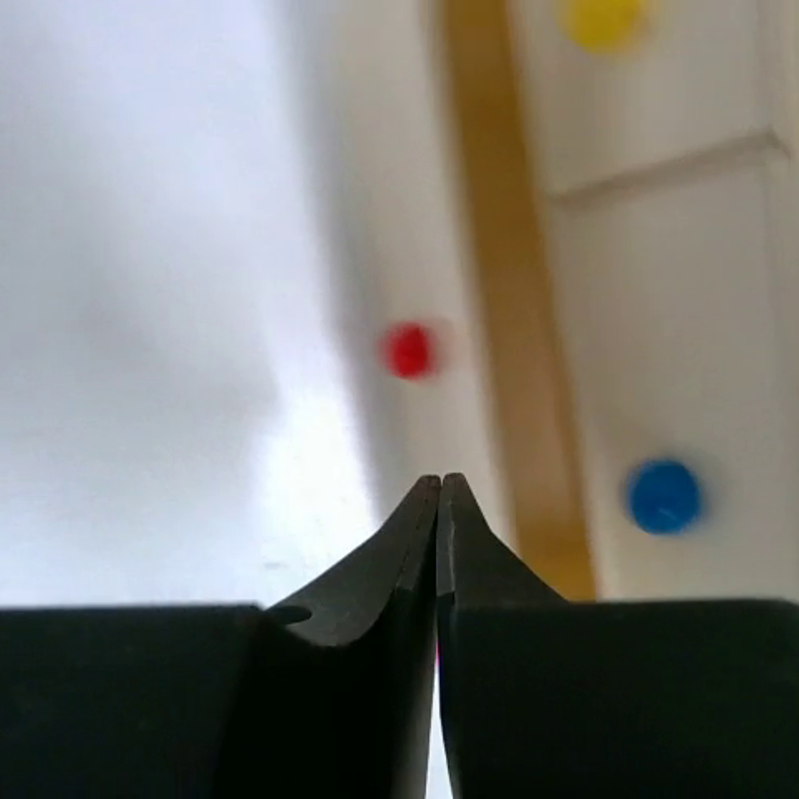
Comparing the blue knob at x=665, y=495 and the drawer at x=679, y=95, the object at the smaller distance from the gripper's fingertips is the blue knob.
If the robot picked up the red knob at x=408, y=353, it would carry it to the drawer at x=679, y=95 by moving it to the right in the frame.
In distance from the camera, the red knob at x=408, y=353 compared with the drawer at x=679, y=95 is farther.
Vertical direction in the photo, the blue knob at x=665, y=495 to the red knob at x=408, y=353: up.
